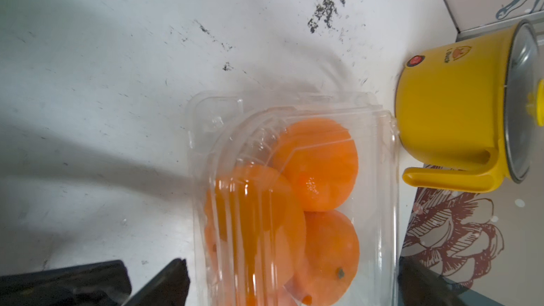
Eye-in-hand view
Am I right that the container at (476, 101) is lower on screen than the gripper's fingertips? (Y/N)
N

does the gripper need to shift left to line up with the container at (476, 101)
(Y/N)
N

